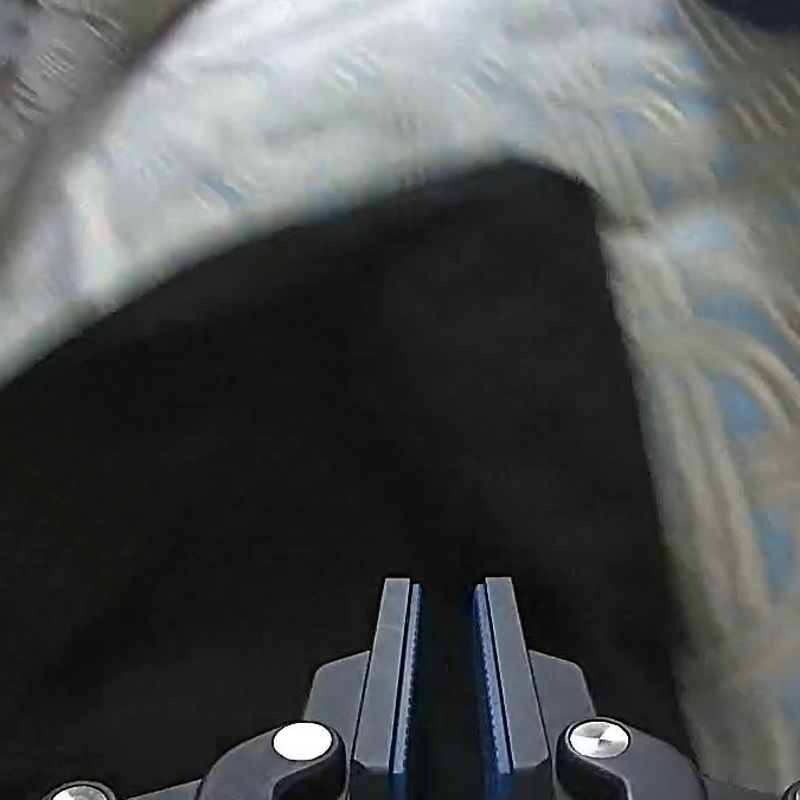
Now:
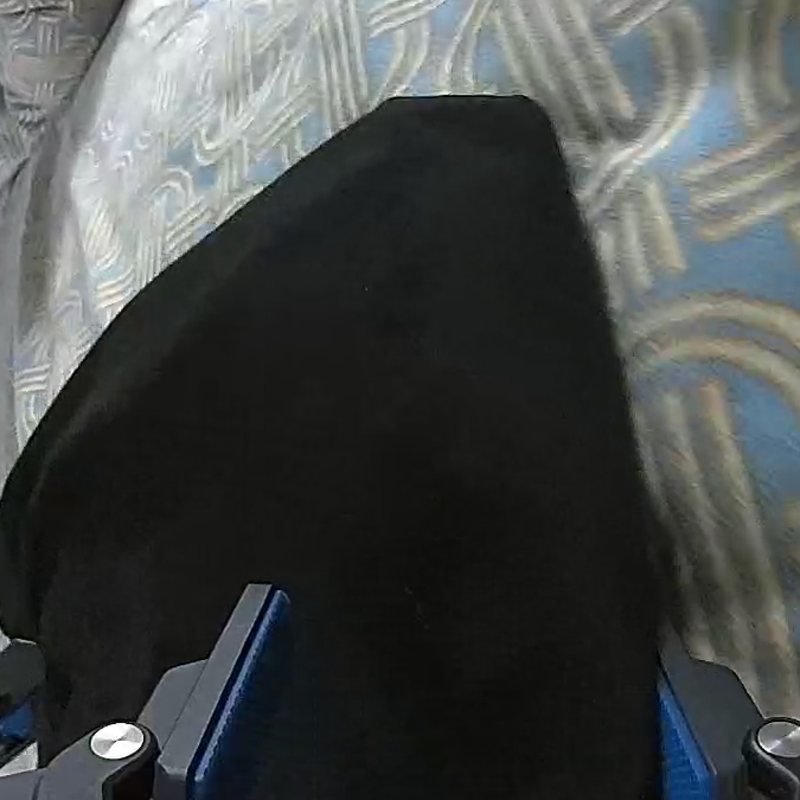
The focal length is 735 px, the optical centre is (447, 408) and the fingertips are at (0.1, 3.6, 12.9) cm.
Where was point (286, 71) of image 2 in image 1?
[352, 142]
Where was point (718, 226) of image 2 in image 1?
[712, 294]
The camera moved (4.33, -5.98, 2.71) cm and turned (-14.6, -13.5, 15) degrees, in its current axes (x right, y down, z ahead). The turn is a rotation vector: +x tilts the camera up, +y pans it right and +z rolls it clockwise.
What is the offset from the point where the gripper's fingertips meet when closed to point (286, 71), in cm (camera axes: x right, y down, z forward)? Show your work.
Same point in image 1: (352, 142)
Lens distortion: too large to triangulate
Depth by eye ≈ 23.9 cm
Right of the camera ≈ -5.8 cm
Down from the camera ≈ -12.1 cm
Offset = (right, down, depth) − fingertips = (-5.8, -12.1, 23.9) − (0.1, 3.6, 12.9) = (-5.9, -15.7, 11.0) cm
Between the fingers? no
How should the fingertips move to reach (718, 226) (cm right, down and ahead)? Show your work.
Same point in image 1: (712, 294)
Lens distortion: noticeable, but triangulation still works here
Corrected for the turn = (712, 294) rotated by (14.6, 13.5, -15) degrees = (890, -47)
Disparity in y = -47 − 226 = -273 px
Pixels from centre = -47 − 408 = -455 px
Depth = (focal length × move down − pixels from centre × move ahead) / disparity = (735 × (-5.98) − (-455) × 2.71) / (-273) = (-4395.3 − (-1233.05)) / (-273) = -3162.25 / (-273) = 11.6 cm
Right of the camera ≈ 4.6 cm
Down from the camera ≈ -3.1 cm
Offset = (right, down, depth) − fingertips = (4.6, -3.1, 11.6) − (0.1, 3.6, 12.9) = (4.5, -6.7, -1.3) cm
Between the fingers? no
